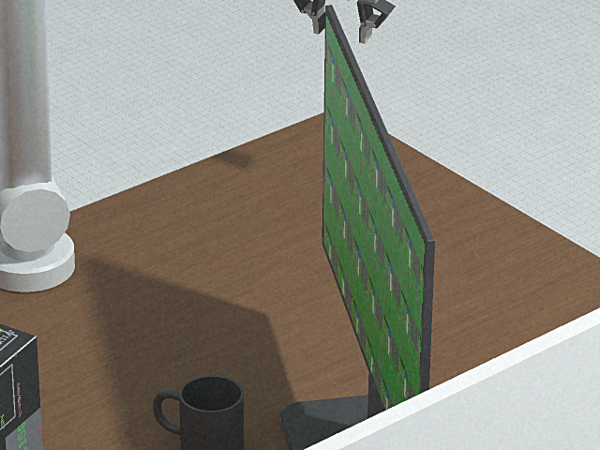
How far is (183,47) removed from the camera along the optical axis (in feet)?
18.639

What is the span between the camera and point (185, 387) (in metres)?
2.955

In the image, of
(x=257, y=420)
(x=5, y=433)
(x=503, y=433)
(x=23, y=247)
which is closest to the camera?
(x=503, y=433)

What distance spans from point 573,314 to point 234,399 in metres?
0.496

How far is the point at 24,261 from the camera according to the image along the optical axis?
3265 mm

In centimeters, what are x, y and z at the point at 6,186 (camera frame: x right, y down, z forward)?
(-36.1, -4.8, 321.8)

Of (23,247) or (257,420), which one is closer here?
(257,420)

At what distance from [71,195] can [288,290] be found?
6.295 ft

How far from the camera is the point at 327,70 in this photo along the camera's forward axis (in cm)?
298.0

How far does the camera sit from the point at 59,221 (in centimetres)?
323.6

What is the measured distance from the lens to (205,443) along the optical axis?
9.627 ft

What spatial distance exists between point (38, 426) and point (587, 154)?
2.596 m

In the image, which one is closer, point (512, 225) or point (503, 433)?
point (503, 433)

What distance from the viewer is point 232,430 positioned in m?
2.936

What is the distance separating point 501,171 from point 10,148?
2184 millimetres

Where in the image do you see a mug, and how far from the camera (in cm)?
(206, 413), 291.3 cm

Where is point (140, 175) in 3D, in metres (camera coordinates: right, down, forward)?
(-0.318, -0.098, 5.208)

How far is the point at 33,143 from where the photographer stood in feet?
10.448
